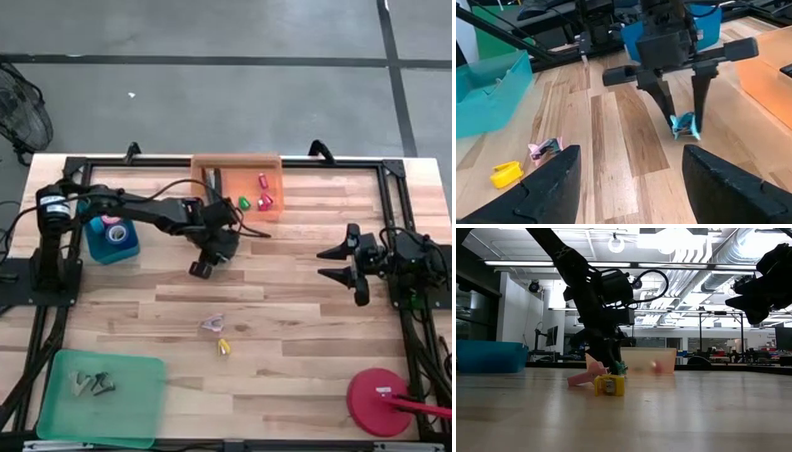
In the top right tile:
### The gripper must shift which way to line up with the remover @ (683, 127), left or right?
It's right for the remover @ (683, 127).

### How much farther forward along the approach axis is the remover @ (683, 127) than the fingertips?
237 millimetres more.

